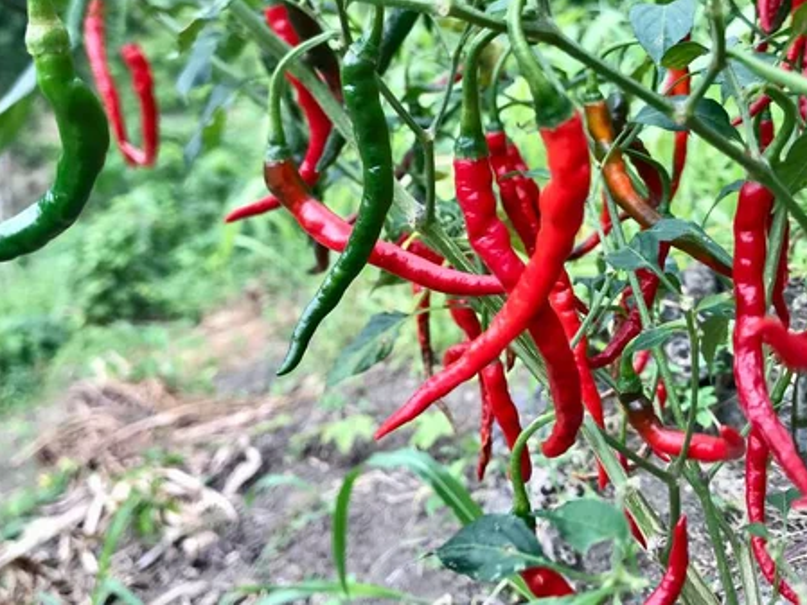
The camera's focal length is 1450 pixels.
The picture puts the hanging pepper at (x=552, y=218) at a depth of 49 centimetres.
From the lens, the green chili pepper at (x=372, y=184) is about 53 centimetres away.
The distance from the camera to the surface at (x=65, y=200) is 53 centimetres.
The surface at (x=65, y=200) and the hanging pepper at (x=552, y=218) sit about 18 centimetres from each other.
In camera coordinates, the surface at (x=568, y=167) has a depth of 48 centimetres.
From the lens, the surface at (x=750, y=358) is about 52 centimetres away.
